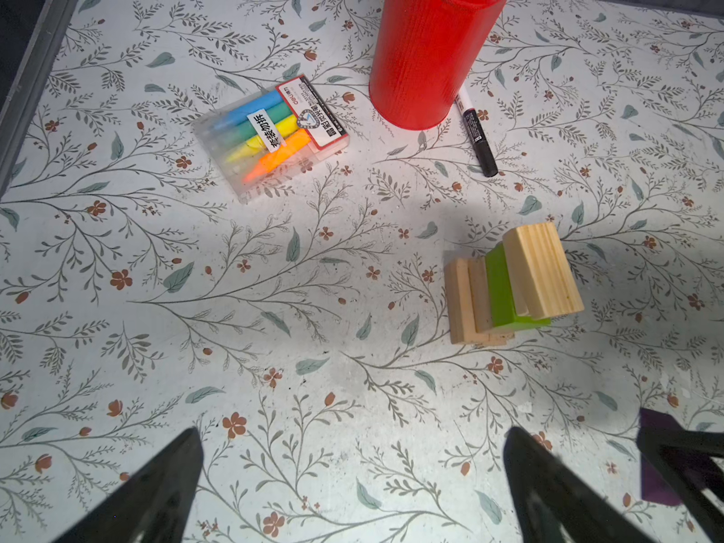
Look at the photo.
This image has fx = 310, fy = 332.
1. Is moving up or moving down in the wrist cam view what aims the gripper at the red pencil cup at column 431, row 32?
Up.
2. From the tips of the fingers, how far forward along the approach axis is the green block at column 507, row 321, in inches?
5.1 in.
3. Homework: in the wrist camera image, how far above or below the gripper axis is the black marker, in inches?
Up: 3.6 in.
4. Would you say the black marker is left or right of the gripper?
Right.
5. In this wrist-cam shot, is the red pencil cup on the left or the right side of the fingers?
Right.
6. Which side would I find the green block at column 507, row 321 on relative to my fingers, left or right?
Right.
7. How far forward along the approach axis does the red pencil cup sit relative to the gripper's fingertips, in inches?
10.6 in.
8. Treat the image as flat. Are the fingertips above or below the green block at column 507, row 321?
Below.
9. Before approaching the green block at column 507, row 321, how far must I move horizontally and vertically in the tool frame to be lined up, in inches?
Right: 4.7 in; down: 1.9 in.
